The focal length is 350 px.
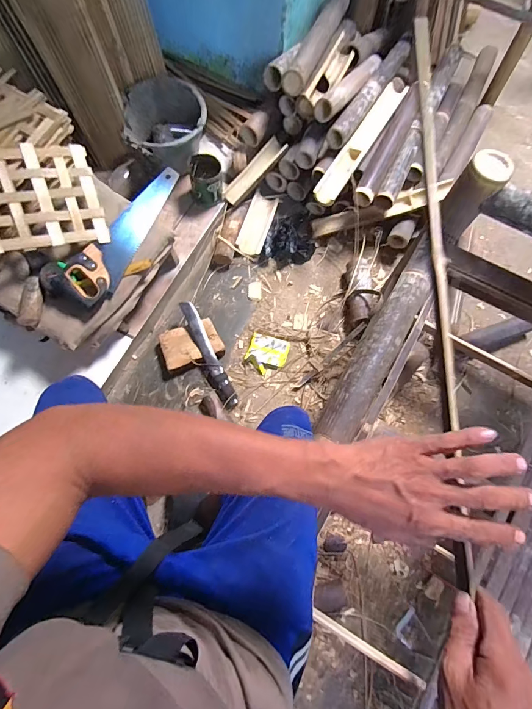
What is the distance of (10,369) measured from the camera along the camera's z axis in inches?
37.38

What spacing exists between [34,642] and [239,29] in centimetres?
142.7

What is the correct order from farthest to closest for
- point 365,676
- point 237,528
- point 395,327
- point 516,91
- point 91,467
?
1. point 516,91
2. point 365,676
3. point 395,327
4. point 237,528
5. point 91,467

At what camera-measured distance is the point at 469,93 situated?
118.5 centimetres

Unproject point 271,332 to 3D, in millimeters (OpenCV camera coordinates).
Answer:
(16, -66, 1060)

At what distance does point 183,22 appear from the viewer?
1079mm

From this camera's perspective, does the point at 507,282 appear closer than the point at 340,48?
Yes

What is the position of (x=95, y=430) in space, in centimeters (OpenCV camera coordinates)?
(-13.3, 5.9, 27.0)

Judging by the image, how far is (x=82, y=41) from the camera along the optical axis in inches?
33.03

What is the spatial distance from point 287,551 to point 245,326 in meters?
0.686

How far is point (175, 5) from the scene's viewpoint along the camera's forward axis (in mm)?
1036

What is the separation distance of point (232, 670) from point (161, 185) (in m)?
1.026

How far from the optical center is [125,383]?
3.259 ft

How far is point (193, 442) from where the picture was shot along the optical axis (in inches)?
11.47

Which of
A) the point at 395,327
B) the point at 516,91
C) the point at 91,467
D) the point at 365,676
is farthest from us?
the point at 516,91

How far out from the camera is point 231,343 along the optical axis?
41.06 inches

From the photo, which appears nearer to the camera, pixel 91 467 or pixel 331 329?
pixel 91 467

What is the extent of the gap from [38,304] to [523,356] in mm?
1353

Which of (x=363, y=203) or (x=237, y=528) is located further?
(x=363, y=203)

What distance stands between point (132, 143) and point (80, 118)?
159 millimetres

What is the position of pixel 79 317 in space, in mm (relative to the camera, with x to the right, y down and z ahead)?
(-451, -89, 835)

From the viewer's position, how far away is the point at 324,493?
12.21 inches

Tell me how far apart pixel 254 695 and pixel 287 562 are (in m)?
0.137
